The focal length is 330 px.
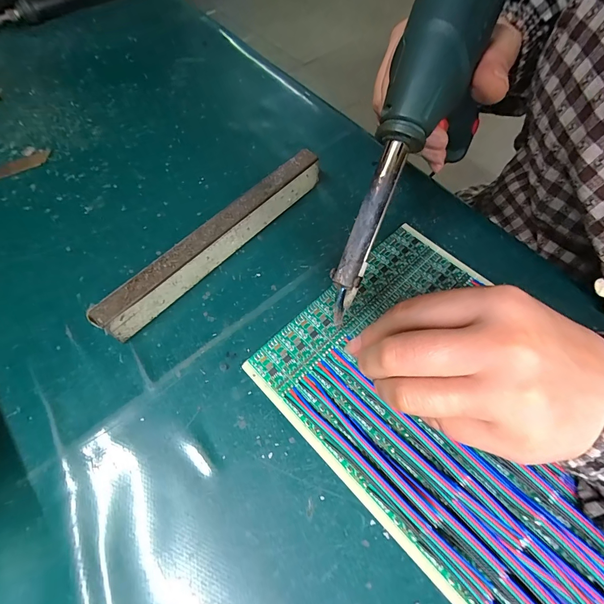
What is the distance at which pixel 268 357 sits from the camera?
0.212 m

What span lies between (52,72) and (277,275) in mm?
377

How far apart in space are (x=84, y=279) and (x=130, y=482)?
5.77 inches

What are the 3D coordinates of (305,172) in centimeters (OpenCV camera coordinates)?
(0.2, -10.2, 26.1)

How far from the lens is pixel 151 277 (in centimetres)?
20.9

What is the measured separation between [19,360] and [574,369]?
303 millimetres

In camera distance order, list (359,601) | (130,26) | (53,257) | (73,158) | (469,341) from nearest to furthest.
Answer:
(469,341), (359,601), (53,257), (73,158), (130,26)

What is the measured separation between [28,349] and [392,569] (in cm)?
25.2

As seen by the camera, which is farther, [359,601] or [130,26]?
[130,26]

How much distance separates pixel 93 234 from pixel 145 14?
35.7 centimetres

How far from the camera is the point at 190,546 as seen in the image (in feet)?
0.559

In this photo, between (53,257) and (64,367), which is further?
(53,257)

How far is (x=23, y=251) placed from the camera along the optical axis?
0.252 metres

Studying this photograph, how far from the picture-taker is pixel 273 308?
233mm

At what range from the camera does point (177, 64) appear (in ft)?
1.224

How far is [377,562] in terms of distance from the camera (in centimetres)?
17.0

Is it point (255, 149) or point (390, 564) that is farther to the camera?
point (255, 149)

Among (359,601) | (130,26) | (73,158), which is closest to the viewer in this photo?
(359,601)

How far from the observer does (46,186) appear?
282mm

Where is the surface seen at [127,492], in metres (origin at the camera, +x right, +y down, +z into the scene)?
(-0.096, 0.103, 0.180)

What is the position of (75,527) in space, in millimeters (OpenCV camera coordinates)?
(-119, 118, 172)

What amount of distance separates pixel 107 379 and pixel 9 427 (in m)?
0.060

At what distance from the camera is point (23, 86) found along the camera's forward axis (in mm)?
349
